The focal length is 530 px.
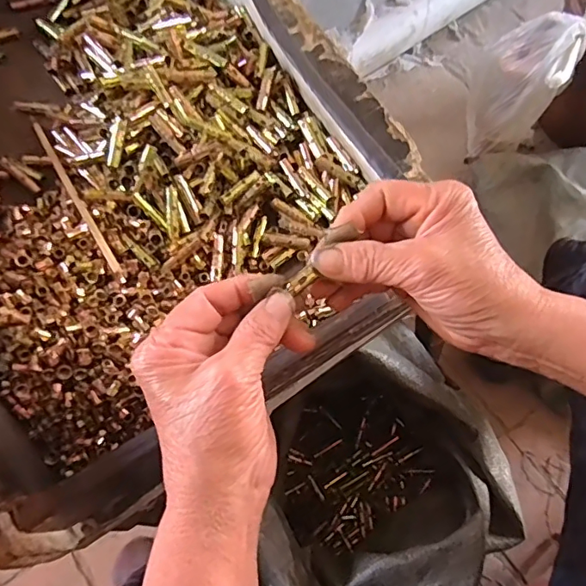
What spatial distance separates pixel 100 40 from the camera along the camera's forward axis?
0.507 metres

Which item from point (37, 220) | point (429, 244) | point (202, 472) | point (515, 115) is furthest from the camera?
point (515, 115)

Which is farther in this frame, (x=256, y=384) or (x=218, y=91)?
(x=218, y=91)

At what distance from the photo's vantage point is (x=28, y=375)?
37.1 cm

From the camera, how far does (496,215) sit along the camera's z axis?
32.52 inches

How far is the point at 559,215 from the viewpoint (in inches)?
28.91

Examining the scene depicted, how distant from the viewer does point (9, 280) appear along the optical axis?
40.2 cm

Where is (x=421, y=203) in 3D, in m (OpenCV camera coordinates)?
(0.072, -0.049, 0.286)

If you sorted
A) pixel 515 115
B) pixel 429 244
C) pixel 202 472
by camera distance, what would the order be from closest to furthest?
1. pixel 202 472
2. pixel 429 244
3. pixel 515 115

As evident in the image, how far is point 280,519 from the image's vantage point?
50.0 centimetres

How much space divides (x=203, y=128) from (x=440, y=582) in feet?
1.502

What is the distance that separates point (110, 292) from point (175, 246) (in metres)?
0.059

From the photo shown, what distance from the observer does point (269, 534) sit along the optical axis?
0.487 m

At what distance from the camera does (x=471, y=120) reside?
2.862 feet

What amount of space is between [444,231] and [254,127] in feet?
0.783

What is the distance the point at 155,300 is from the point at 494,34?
91.0 centimetres

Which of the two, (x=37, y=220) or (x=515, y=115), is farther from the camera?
(x=515, y=115)

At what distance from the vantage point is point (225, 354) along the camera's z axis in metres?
0.262

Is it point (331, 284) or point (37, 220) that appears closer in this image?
point (331, 284)

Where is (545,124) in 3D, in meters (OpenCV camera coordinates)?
(0.458, -0.304, 0.913)

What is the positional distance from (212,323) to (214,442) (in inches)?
2.64

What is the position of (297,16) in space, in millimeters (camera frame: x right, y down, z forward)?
(8, -277, 548)

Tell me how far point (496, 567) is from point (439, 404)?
12.92 inches
